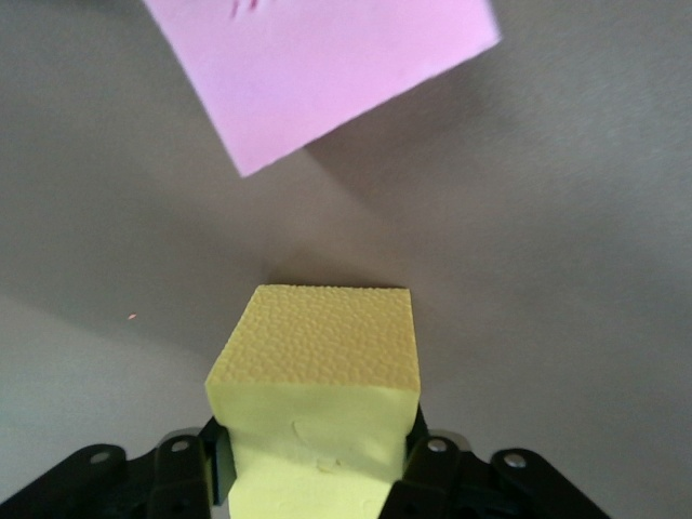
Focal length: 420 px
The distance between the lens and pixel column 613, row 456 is 192 mm.
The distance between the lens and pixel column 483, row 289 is 165 mm.
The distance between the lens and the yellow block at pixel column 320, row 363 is 125 mm.
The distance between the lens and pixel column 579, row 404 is 183 mm.
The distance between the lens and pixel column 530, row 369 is 178 mm.
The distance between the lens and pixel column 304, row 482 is 134 mm.
